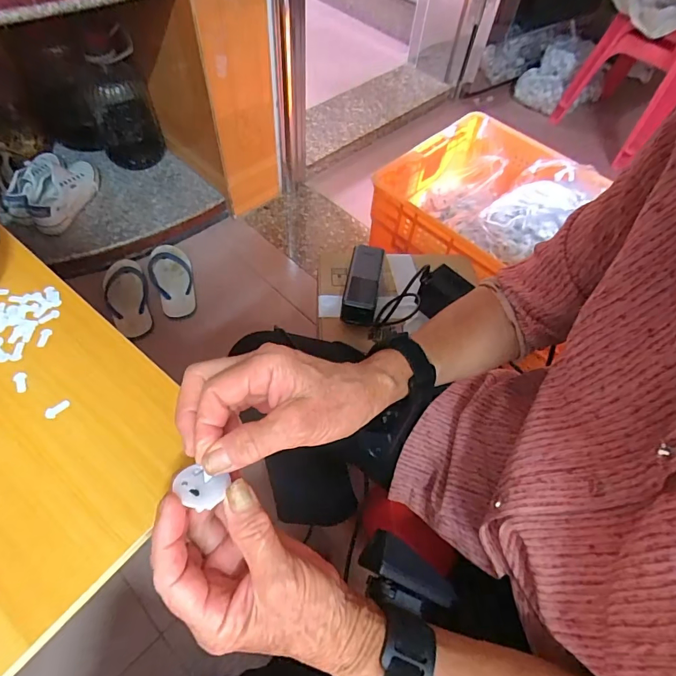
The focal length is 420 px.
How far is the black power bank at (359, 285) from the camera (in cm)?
67.8
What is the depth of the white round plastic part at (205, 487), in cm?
25.0
